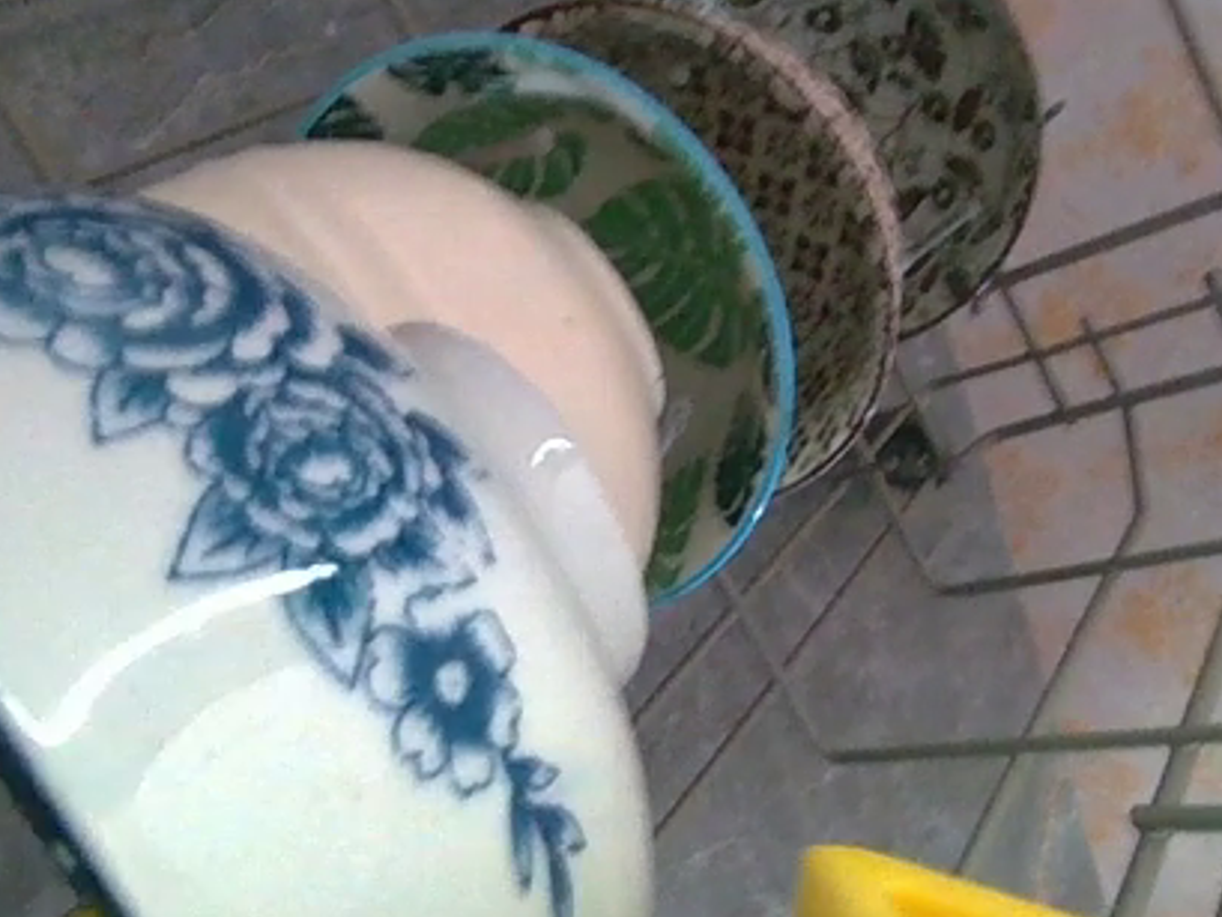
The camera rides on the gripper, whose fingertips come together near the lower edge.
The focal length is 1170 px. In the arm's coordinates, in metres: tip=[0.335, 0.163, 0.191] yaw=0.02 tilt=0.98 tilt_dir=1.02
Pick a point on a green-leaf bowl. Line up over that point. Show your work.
Green-leaf bowl: pixel (655, 282)
Going straight down, the gripper lands at: (6, 871)
Error right in the image: about 0.073 m
Error up in the image: about 0.106 m
Image right, in the arm's axes = (cos(yaw), sin(yaw)) = (cos(0.02), sin(0.02)) = (1.000, 0.020)
Image up, in the arm's axes = (-sin(yaw), cos(yaw)) = (-0.020, 1.000)
Move = error right * image right + error up * image up = 0.073 * (1.000, 0.020) + 0.106 * (-0.020, 1.000) = (0.071, 0.107) m
Goal = tip + move = (0.335, 0.163) + (0.071, 0.107) = (0.406, 0.270) m
Distance to move = sqrt(0.071^2 + 0.107^2) = 0.128 m
Lined up to begin with (within 0.02 m)? 0.128 >= 0.02, so no
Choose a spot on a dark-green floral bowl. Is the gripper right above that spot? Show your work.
Dark-green floral bowl: pixel (918, 58)
Going straight down, the gripper lands at: (6, 871)
Error right in the image: about 0.189 m
Error up in the image: about 0.220 m
Image right, in the arm's axes = (cos(yaw), sin(yaw)) = (cos(0.02), sin(0.02)) = (1.000, 0.020)
Image up, in the arm's axes = (-sin(yaw), cos(yaw)) = (-0.020, 1.000)
Move = error right * image right + error up * image up = 0.189 * (1.000, 0.020) + 0.220 * (-0.020, 1.000) = (0.185, 0.224) m
Goal = tip + move = (0.335, 0.163) + (0.185, 0.224) = (0.520, 0.387) m
Distance to move = sqrt(0.185^2 + 0.224^2) = 0.291 m
Lined up (within 0.02 m)? 0.291 >= 0.02, so no
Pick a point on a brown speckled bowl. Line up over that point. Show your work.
Brown speckled bowl: pixel (826, 207)
Going straight down, the gripper lands at: (6, 871)
Error right in the image: about 0.101 m
Error up in the image: about 0.123 m
Image right, in the arm's axes = (cos(yaw), sin(yaw)) = (cos(0.02), sin(0.02)) = (1.000, 0.020)
Image up, in the arm's axes = (-sin(yaw), cos(yaw)) = (-0.020, 1.000)
Move = error right * image right + error up * image up = 0.101 * (1.000, 0.020) + 0.123 * (-0.020, 1.000) = (0.099, 0.125) m
Goal = tip + move = (0.335, 0.163) + (0.099, 0.125) = (0.434, 0.288) m
Distance to move = sqrt(0.099^2 + 0.125^2) = 0.159 m
Lined up to begin with (within 0.02 m)? 0.159 >= 0.02, so no
